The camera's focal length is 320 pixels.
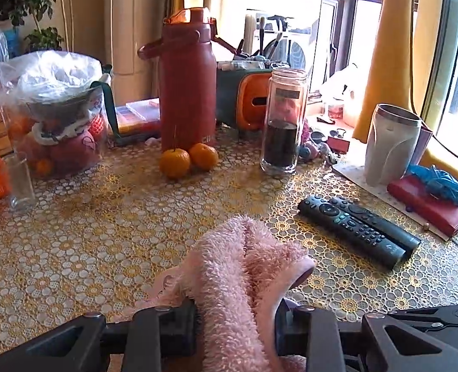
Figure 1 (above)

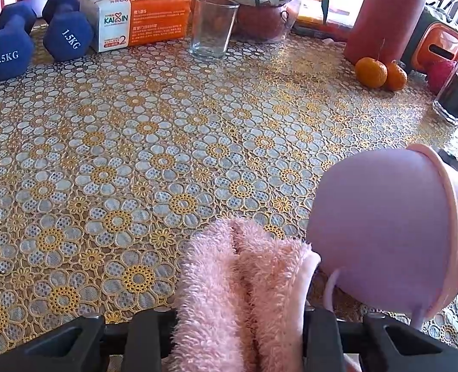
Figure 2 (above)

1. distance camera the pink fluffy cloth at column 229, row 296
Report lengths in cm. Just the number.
10.3
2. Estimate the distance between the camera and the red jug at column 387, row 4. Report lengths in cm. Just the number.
41.8
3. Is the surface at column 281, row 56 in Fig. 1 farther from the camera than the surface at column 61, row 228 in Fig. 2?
Yes
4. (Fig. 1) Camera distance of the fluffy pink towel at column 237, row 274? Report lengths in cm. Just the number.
11.4
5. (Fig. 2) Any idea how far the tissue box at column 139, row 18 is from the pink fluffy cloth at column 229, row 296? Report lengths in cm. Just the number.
37.7
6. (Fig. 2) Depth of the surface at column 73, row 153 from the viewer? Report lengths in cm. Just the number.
24.4
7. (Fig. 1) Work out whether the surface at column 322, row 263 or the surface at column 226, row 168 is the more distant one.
surface at column 226, row 168
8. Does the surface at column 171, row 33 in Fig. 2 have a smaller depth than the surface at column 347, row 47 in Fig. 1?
Yes
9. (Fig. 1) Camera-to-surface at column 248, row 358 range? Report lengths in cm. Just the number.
8.4
